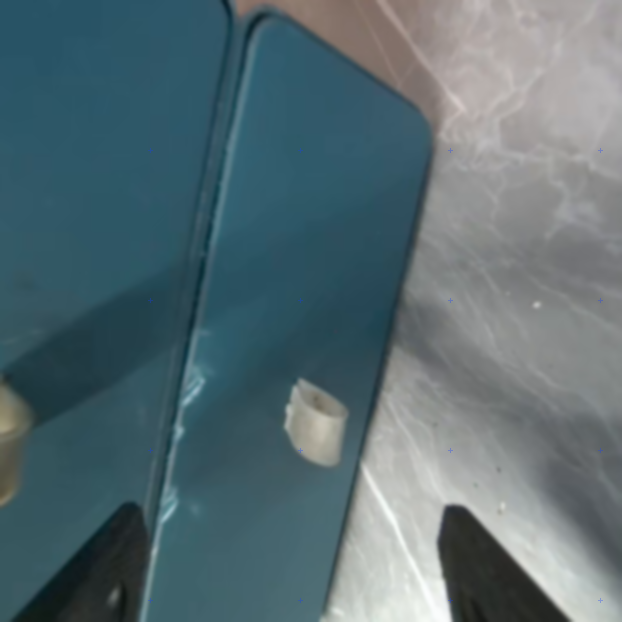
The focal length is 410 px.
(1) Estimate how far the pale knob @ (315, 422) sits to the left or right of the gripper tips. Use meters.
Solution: 0.005 to the right
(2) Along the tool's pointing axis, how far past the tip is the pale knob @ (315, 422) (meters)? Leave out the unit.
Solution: 0.020
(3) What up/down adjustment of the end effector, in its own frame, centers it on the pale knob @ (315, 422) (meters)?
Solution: 0.012 up
